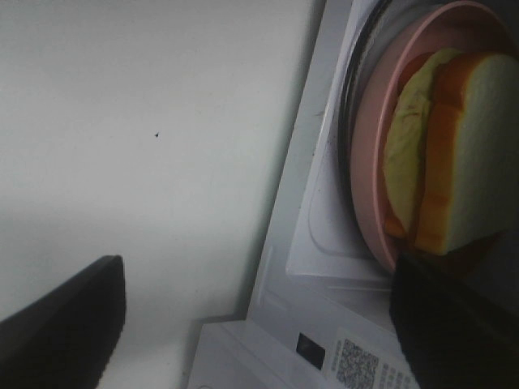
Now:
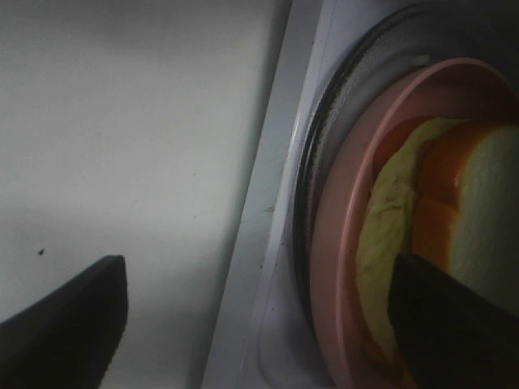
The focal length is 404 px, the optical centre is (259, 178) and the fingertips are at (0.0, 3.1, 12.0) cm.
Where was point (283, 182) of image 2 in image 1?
[331, 92]
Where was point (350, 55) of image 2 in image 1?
out of view
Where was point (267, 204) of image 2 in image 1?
[317, 110]
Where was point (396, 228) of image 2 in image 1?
[415, 129]
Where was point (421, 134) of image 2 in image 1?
[436, 59]
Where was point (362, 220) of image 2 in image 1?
[390, 123]
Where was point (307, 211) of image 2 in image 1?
[349, 116]
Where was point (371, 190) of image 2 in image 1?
[397, 101]
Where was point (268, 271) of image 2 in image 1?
[318, 159]
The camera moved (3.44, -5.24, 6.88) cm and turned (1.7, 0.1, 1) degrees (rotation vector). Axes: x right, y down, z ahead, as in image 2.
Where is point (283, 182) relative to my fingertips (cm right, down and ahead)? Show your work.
Same point in image 1: (331, 92)
Lens distortion: small
Corrected for the turn = (331, 92) rotated by (-1.7, -0.1, -1) degrees = (328, 103)
Disparity in y = 103 - 182 = -79 px
Pixels from centre = 103 - 178 = -75 px
Depth = (focal length × move down - pixels from centre × move ahead) / disparity = (404 × (-5.24) - (-75) × 6.88) / (-79) = (-2116.96 - (-516)) / (-79) = -1600.96 / (-79) = 20.3 cm
Right of the camera = (x - centre x) × depth / focal length = (283 - 259) × 20.3 / 404 = 1.2 cm
Down from the camera = (y - centre y) × depth / focal length = (182 - 178) × 20.3 / 404 = 0.2 cm
Offset = (right, down, depth) - fingertips = (1.2, 0.2, 20.3) - (0.0, 3.1, 12.0) = (1.2, -2.9, 8.3) cm
Between the fingers? no
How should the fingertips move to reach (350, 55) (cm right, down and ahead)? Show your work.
Same point in image 1: out of view, so can't triangulate
Estimated depth ≈ 21.3 cm
Right of the camera = (x - centre x) × depth / focal length = (350 - 259) × 21.3 / 404 = 4.8 cm
Down from the camera = (y - centre y) × depth / focal length = (55 - 178) × 21.3 / 404 = -6.5 cm
Offset = (right, down, depth) - fingertips = (4.8, -6.5, 21.3) - (0.0, 3.1, 12.0) = (4.8, -9.6, 9.3) cm
Between the fingers? no
